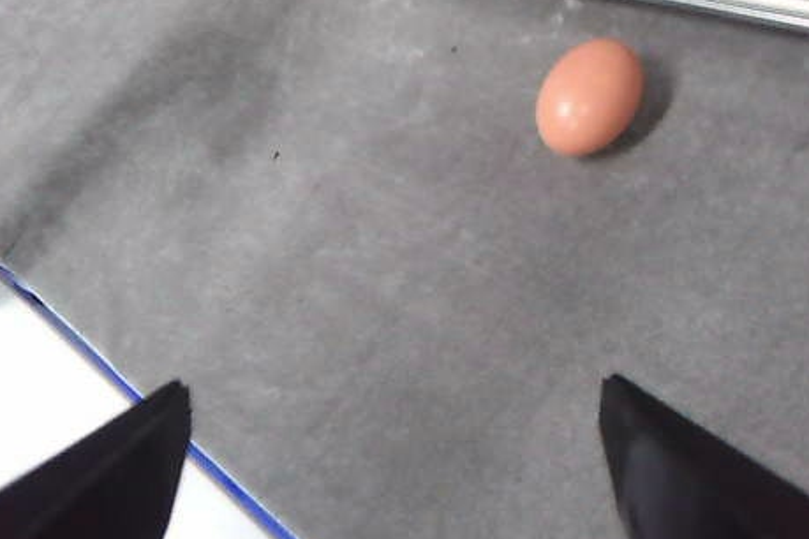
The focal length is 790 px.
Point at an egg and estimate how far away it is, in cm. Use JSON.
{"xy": [591, 99], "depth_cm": 35.0}
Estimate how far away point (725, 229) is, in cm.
32.7
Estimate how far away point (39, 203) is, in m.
0.55
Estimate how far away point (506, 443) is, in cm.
32.6
